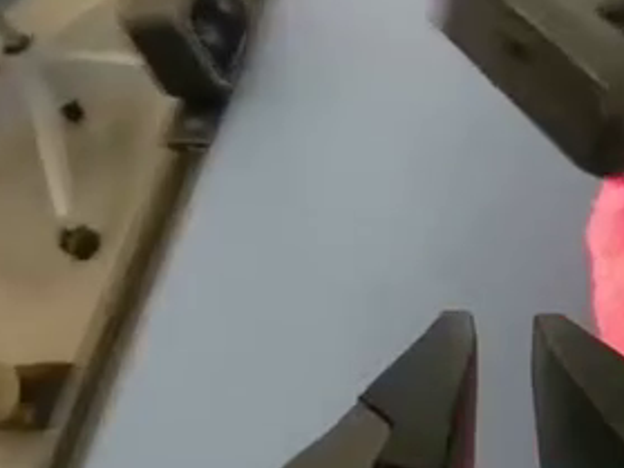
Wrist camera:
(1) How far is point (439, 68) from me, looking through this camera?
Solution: about 32.9 centimetres
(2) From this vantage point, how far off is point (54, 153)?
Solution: about 137.9 centimetres
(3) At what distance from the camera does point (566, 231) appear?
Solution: about 26.1 centimetres
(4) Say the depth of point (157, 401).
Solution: about 27.3 centimetres
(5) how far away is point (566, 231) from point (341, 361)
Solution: about 9.7 centimetres
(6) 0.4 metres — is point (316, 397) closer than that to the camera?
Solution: yes
